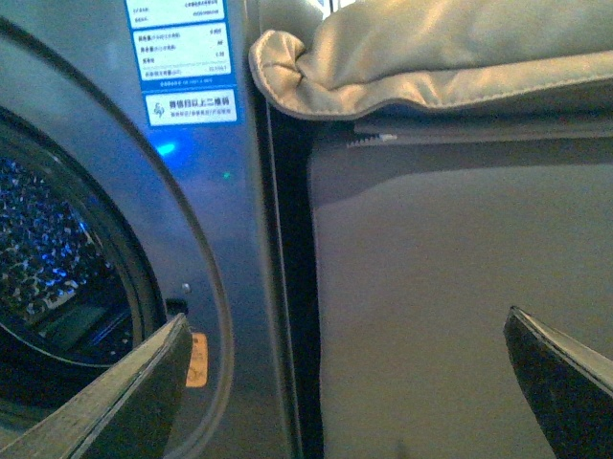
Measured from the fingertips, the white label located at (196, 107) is 8.0 inches away.
